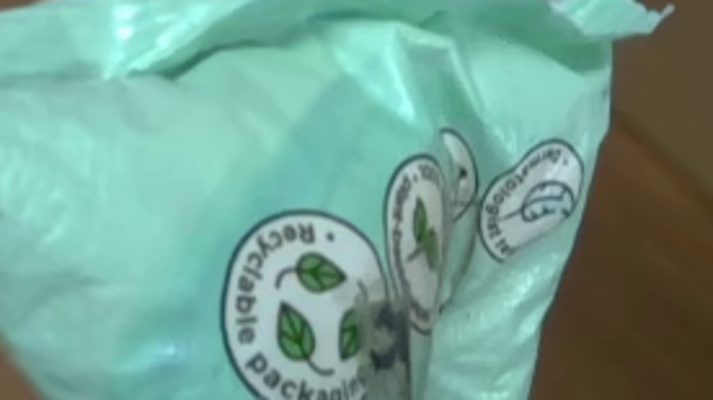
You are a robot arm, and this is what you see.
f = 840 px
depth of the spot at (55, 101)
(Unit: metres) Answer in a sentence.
The camera is separated from the spot at (55, 101) by 0.062 m.
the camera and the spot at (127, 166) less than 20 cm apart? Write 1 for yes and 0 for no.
1
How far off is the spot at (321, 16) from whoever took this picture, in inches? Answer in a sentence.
The range from the camera to the spot at (321, 16) is 3.1 in.
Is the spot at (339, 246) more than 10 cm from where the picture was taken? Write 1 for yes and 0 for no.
0
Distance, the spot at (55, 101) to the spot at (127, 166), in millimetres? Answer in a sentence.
In the real scene, the spot at (55, 101) and the spot at (127, 166) are separated by 8 mm, point to point.
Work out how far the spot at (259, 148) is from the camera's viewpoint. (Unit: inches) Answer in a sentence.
From the lens, the spot at (259, 148) is about 2.6 in away.
